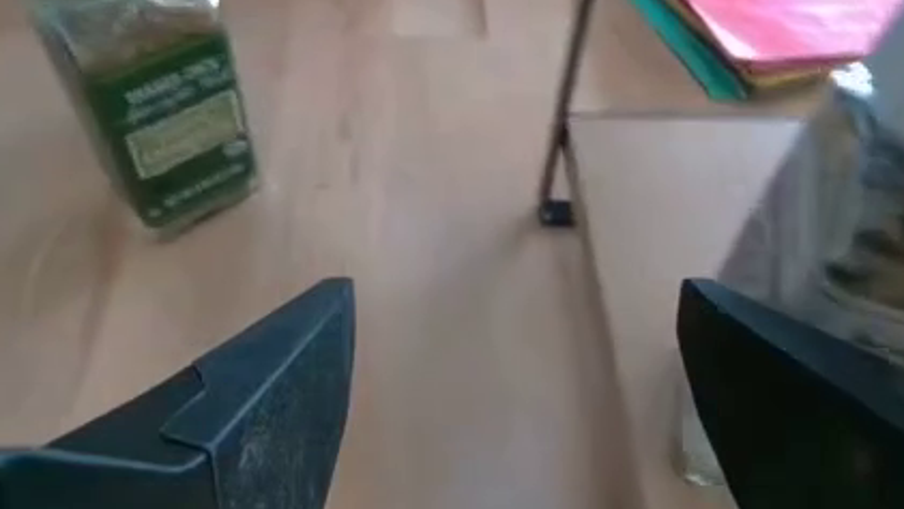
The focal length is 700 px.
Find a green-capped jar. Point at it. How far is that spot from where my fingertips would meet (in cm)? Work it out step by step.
Where the fingertips would meet: at (523, 307), depth ≈ 10.9 cm
Green-capped jar: at (134, 44), depth ≈ 18.1 cm
Ahead = object depth - fingertip depth = 18.1 - 10.9 = 7.2 cm
Right of the fingertips ≈ -9.4 cm
Down from the fingertips ≈ -5.6 cm
Straight-line distance = sqrt(ahead^2 + right^2 + down^2) = sqrt(7.2^2 + (-9.4)^2 + (-5.6)^2) = 13.1 cm
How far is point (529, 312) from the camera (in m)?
0.225
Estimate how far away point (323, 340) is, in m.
0.087
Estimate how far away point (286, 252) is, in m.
0.235
